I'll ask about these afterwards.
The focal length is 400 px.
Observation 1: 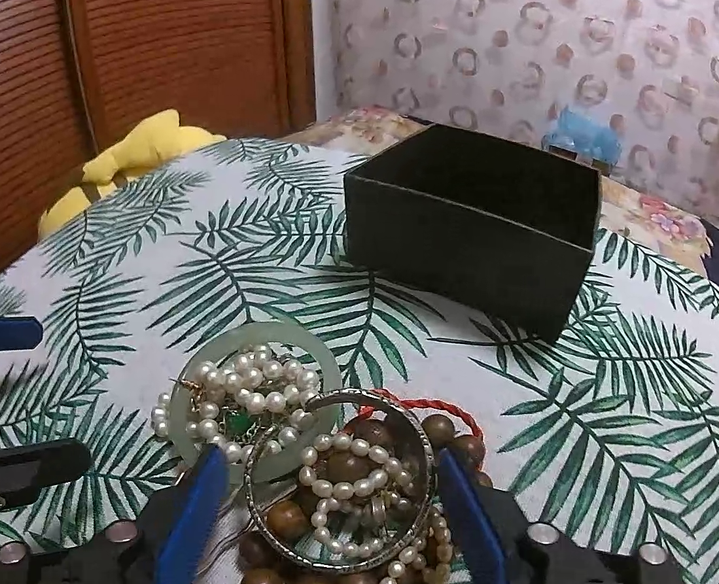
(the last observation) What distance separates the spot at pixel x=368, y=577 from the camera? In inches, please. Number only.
3.9
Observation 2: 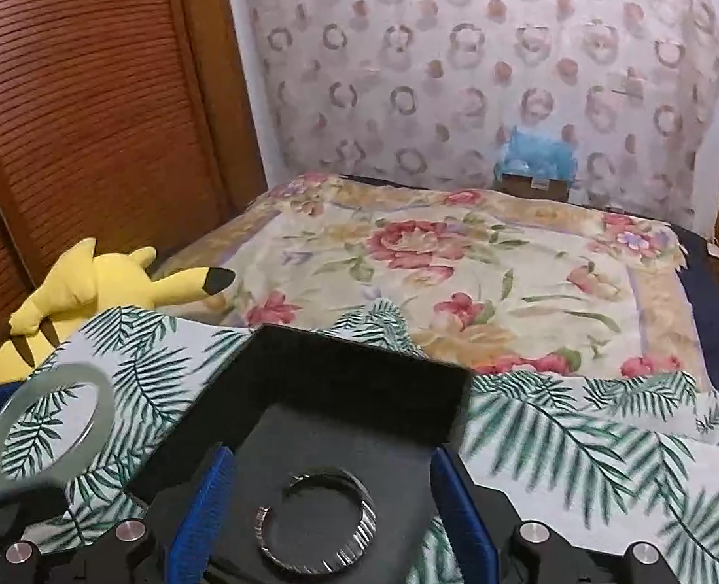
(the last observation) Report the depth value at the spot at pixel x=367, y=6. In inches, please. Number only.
62.8
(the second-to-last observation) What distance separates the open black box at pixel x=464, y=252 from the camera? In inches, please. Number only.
7.5
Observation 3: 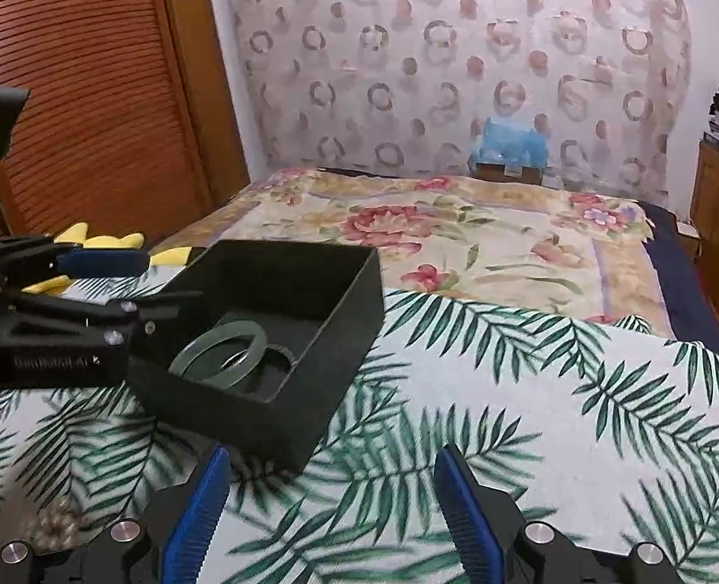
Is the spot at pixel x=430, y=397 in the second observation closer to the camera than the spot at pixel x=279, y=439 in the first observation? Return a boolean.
false
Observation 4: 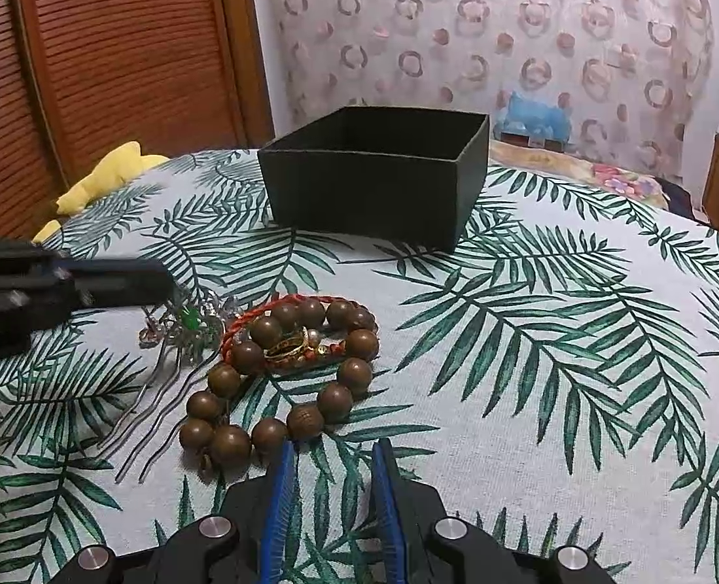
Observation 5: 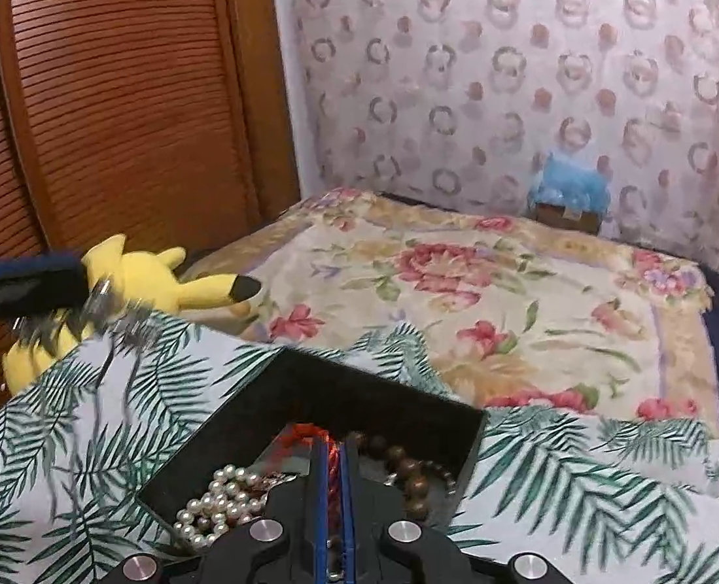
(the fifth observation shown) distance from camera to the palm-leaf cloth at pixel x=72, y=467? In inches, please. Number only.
8.9
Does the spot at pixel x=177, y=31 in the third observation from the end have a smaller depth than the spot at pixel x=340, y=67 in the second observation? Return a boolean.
true
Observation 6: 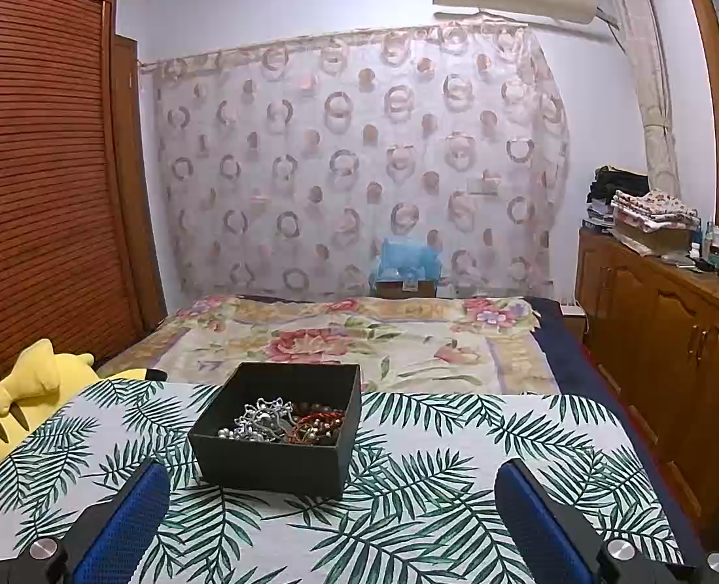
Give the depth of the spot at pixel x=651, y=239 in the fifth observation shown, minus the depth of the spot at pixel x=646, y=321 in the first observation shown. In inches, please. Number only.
51.6
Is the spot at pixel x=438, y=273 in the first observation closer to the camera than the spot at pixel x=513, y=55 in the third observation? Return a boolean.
true
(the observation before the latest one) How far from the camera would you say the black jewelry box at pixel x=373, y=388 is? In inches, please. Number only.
8.4
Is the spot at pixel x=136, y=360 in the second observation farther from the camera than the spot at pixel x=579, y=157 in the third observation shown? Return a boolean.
false
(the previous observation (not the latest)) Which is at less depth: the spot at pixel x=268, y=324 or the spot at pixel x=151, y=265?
spot at pixel x=151, y=265
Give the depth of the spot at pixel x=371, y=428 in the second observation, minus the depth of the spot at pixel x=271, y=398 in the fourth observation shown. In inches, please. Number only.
2.7
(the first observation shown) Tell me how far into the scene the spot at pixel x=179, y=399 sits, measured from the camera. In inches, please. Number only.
5.9
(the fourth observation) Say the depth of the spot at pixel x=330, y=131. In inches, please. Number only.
12.5
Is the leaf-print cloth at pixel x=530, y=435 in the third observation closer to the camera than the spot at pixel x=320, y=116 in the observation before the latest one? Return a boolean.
true
